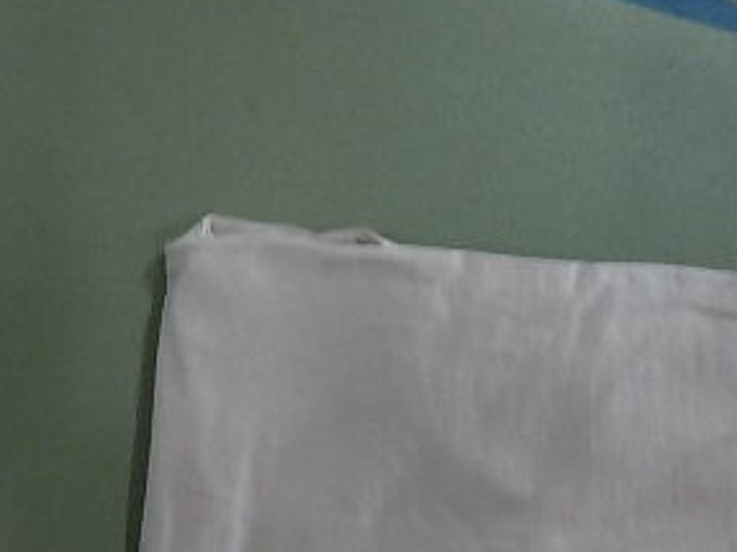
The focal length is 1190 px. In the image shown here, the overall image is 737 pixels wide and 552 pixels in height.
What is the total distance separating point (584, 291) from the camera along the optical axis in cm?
33.4

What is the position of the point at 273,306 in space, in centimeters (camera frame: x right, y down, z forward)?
(-2.5, 0.8, 31.5)

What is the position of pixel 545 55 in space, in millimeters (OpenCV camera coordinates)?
(51, -63, 348)

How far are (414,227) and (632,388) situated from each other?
0.074 meters

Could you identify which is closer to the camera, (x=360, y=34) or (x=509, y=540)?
(x=509, y=540)

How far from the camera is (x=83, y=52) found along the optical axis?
0.322 metres

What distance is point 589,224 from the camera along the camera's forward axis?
1.112 ft

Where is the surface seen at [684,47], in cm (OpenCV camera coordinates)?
(9.2, -6.7, 35.6)

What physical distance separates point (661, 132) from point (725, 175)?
0.88 inches

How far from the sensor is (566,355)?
1.077 ft

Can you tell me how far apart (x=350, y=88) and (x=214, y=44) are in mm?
39

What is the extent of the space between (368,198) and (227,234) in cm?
4.0

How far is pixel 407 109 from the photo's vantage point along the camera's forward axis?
33.6 centimetres

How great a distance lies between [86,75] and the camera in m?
0.321

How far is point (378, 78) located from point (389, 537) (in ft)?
0.415

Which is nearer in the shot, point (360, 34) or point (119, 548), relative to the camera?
point (119, 548)

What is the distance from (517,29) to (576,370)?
10.0 cm

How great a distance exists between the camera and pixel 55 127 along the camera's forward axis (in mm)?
317

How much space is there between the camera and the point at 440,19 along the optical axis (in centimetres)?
34.4

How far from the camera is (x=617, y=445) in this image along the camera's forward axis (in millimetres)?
325
